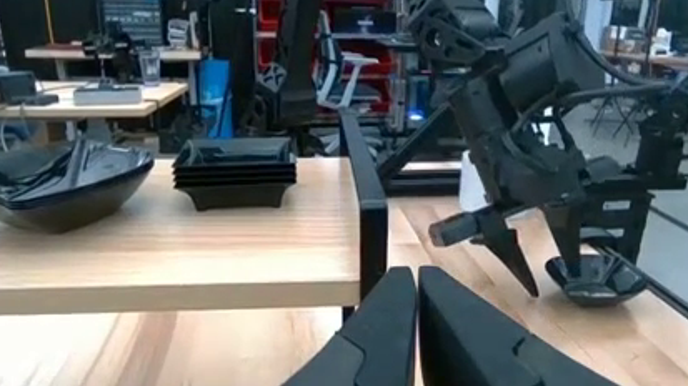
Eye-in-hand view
Would you say the point at 537,34 is behind the point at 640,19, depth-wise, from the camera's view? Return a boolean.

false

Would you say the point at 368,75 is behind the point at 339,355, depth-wise, from the camera's view? Return a boolean.

true

Would you say the point at 365,14 is behind the point at 22,79, depth-wise, from the camera's view? Return a boolean.

true

Depth estimate for the point at 87,180, please. (in m)

0.28 m

Estimate the true distance between the point at 22,79 and the point at 640,19. (in m)

3.86 m

Give an estimate of the distance between the point at 87,180 and the point at 365,14. (in m)

3.46 m

